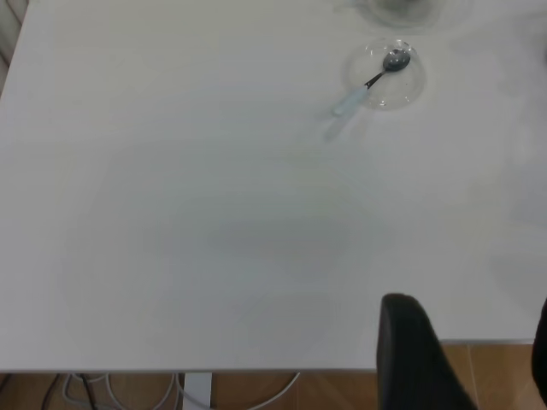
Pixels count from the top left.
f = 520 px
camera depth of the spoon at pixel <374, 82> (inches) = 23
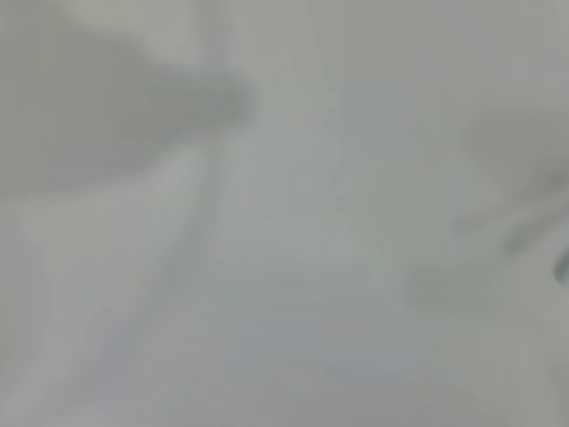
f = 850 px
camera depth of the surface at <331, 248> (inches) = 16
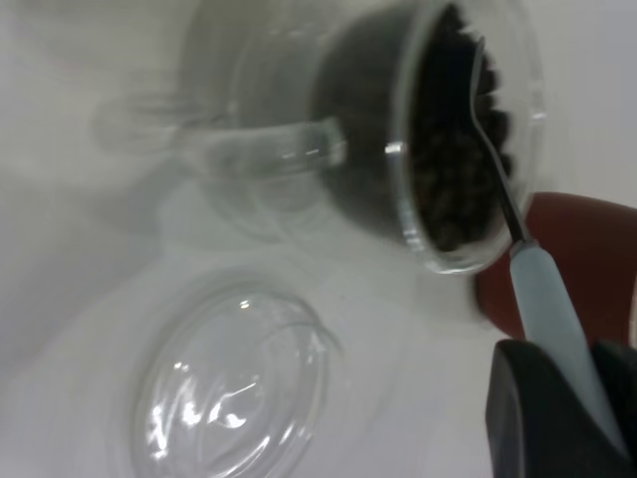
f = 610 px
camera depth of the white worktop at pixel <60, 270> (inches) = 7
